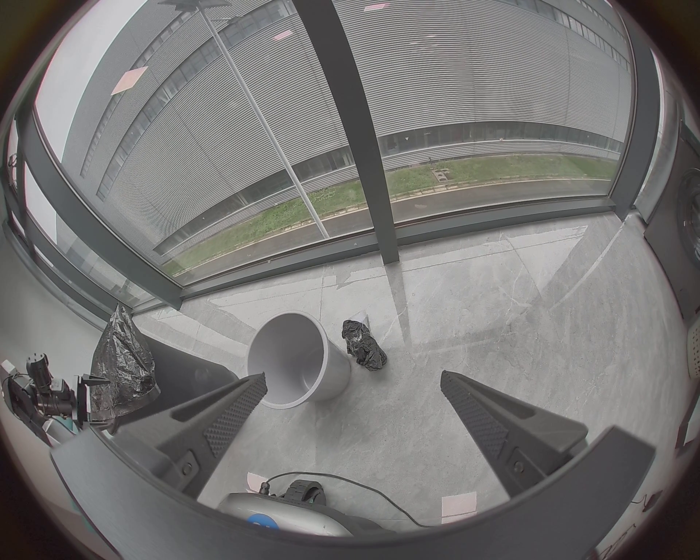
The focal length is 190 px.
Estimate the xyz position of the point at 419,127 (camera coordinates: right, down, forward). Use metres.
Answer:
(0.214, -0.462, 0.454)

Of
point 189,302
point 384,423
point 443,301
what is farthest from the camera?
point 189,302

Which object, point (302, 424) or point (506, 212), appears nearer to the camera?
point (302, 424)

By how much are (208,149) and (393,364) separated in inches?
35.54

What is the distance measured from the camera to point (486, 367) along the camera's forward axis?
0.430m

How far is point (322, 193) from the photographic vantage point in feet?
2.100

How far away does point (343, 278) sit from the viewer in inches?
29.70

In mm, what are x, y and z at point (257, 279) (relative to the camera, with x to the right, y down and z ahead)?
(-470, -9, 931)

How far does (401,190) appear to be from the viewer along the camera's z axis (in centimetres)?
64.7

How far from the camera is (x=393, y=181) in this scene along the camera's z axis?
0.615m

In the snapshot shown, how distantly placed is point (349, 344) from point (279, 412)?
35.2cm

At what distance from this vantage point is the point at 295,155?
0.515 metres

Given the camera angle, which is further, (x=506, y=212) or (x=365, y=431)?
(x=506, y=212)

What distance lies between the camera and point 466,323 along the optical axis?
51.3cm

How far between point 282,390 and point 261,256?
676mm

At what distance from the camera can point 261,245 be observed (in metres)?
0.850

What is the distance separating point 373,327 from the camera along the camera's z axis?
611mm

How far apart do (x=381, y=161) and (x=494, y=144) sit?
1.486 ft

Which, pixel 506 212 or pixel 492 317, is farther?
pixel 506 212

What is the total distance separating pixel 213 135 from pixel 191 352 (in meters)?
1.039

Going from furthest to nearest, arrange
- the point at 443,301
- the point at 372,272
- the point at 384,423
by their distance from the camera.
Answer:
the point at 372,272
the point at 443,301
the point at 384,423

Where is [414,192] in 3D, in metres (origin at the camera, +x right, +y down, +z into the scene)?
(0.249, -0.334, 0.650)

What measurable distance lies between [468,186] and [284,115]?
679mm
